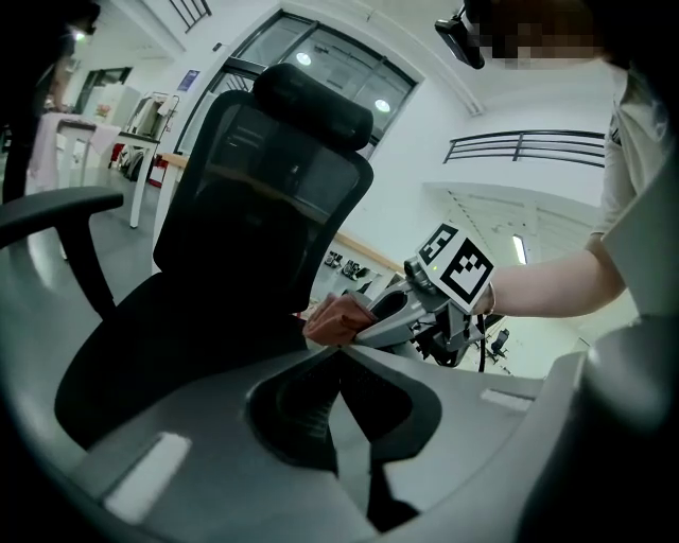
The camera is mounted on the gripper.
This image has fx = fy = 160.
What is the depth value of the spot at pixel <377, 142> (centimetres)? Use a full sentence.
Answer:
From the viewpoint of this photo, the spot at pixel <377, 142> is 258.4 cm away.
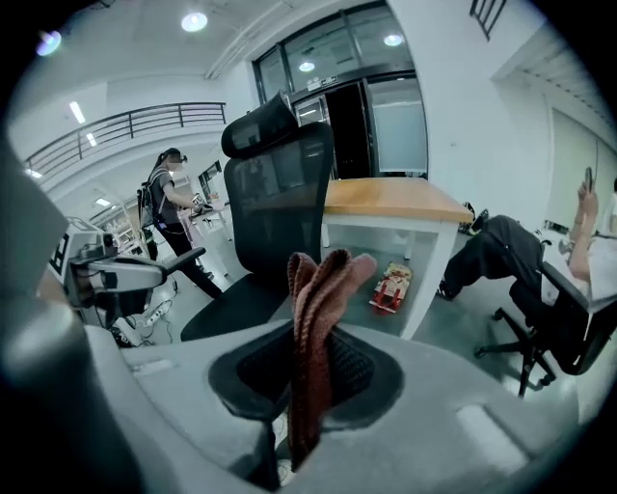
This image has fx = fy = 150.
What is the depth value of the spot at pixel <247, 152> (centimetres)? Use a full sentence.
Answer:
From the viewpoint of this photo, the spot at pixel <247, 152> is 46.6 cm away.
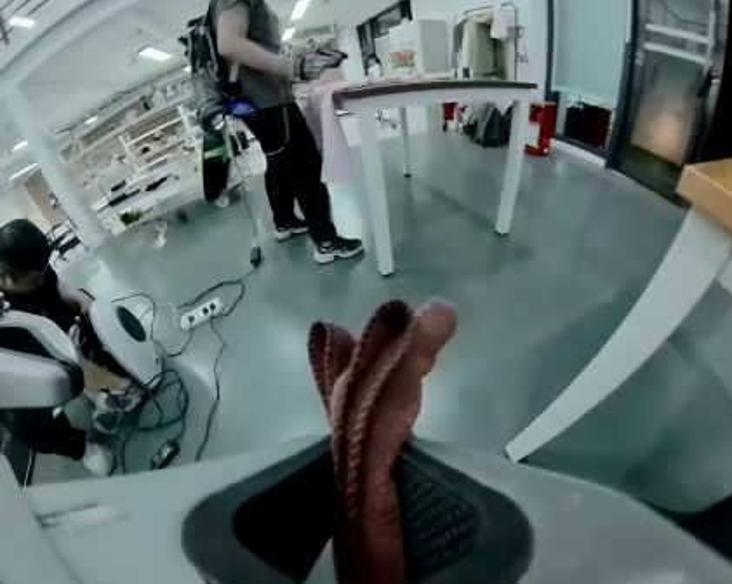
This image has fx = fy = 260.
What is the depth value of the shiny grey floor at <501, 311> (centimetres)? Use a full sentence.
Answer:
From the viewpoint of this photo, the shiny grey floor at <501, 311> is 94.7 cm away.
